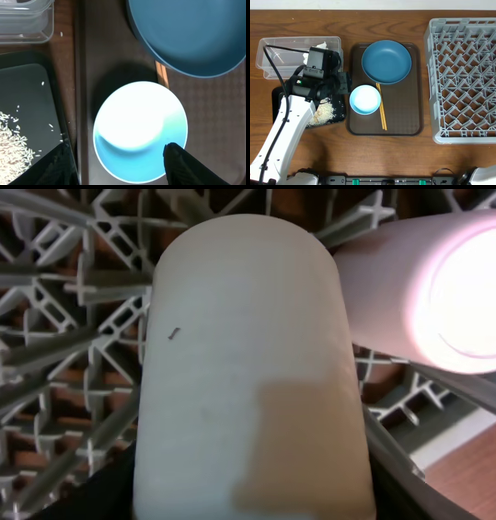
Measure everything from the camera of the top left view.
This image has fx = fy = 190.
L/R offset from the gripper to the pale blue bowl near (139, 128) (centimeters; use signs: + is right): 3.3
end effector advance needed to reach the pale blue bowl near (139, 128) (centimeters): 14.4
